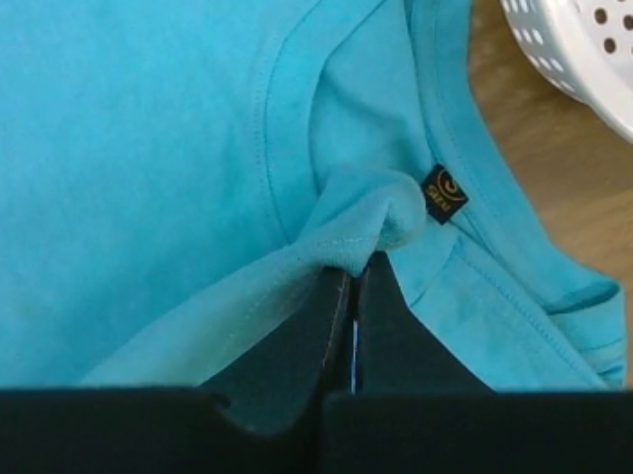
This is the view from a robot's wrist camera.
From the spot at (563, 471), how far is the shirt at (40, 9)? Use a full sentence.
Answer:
Going straight from the spot at (563, 471) to the shirt at (40, 9) covers 25.1 centimetres.
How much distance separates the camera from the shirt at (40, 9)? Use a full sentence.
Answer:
The depth of the shirt at (40, 9) is 24.3 centimetres.
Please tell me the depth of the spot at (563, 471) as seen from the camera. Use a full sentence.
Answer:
The spot at (563, 471) lies at roughly 3.2 centimetres from the camera.
